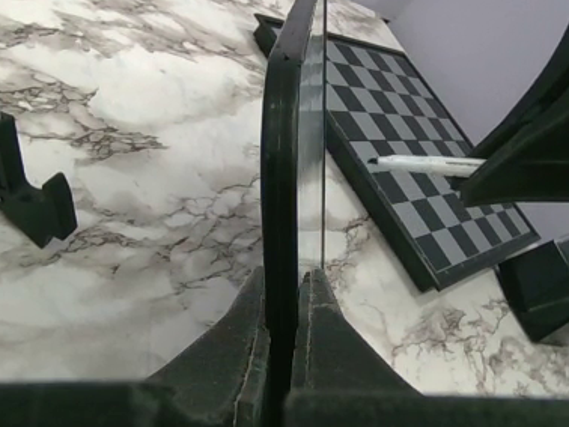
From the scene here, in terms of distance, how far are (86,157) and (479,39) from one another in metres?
0.702

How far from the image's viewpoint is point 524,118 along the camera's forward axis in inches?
12.26

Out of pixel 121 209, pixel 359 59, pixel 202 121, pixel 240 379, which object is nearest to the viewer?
pixel 240 379

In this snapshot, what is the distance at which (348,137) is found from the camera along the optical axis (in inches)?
21.36

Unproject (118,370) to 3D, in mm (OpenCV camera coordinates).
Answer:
(-79, 75, 285)

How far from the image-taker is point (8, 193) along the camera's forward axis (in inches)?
11.17

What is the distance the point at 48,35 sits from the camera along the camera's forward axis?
39.5 centimetres

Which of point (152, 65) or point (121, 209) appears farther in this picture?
point (152, 65)

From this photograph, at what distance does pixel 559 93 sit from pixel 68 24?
1.061 feet

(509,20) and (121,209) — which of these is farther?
(509,20)

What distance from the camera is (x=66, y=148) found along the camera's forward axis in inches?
13.66

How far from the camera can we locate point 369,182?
520 mm

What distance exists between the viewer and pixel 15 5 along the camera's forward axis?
0.393m

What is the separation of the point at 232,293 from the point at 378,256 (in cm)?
17.2

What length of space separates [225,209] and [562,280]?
14.40 inches

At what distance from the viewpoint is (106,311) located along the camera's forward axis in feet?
0.981

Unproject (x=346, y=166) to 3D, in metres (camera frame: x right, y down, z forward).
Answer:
(0.057, -0.043, 0.533)

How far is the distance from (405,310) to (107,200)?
0.252 m

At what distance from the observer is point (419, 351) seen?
0.451 m

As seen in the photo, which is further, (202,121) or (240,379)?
(202,121)

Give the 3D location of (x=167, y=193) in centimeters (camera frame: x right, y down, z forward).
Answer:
(-7.3, -1.3, 37.8)

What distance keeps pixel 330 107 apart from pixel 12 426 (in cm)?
53.8

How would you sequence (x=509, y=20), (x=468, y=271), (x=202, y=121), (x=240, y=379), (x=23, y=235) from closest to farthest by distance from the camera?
(x=240, y=379)
(x=23, y=235)
(x=202, y=121)
(x=468, y=271)
(x=509, y=20)
